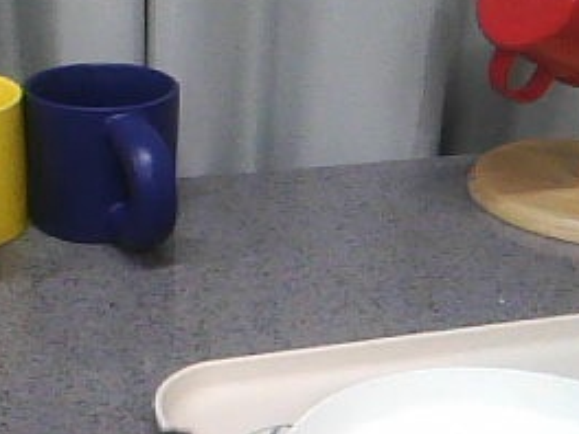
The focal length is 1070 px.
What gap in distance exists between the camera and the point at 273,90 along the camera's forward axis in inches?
27.86

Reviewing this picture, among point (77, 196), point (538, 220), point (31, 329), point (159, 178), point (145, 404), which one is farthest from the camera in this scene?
point (538, 220)

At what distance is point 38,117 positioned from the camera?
578 millimetres

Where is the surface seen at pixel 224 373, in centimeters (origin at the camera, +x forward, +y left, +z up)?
(46.8, 2.8, -6.9)

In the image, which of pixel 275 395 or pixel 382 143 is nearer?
pixel 275 395

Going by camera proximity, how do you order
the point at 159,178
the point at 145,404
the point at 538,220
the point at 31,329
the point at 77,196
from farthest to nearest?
the point at 538,220, the point at 77,196, the point at 159,178, the point at 31,329, the point at 145,404

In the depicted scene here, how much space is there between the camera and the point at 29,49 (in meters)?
0.660

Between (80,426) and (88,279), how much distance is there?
0.435 feet

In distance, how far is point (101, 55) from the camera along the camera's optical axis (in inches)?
25.54

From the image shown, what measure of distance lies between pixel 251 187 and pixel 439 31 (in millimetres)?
155

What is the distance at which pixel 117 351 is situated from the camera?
494 mm

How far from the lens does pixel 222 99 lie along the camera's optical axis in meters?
0.693

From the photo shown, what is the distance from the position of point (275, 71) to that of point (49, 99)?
152 millimetres

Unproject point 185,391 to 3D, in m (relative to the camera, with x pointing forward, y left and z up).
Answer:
(0.458, 0.044, -0.075)

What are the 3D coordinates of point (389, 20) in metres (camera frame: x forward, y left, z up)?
(0.696, -0.061, 0.122)

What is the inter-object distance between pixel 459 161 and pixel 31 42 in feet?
0.959

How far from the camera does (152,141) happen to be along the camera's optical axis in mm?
551

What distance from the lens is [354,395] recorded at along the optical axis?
1.438ft

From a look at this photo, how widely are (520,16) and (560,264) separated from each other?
0.438 ft

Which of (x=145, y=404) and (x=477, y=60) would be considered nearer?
(x=145, y=404)

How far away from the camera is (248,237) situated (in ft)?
2.023

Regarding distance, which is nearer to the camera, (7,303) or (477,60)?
(7,303)

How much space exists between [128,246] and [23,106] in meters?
0.098
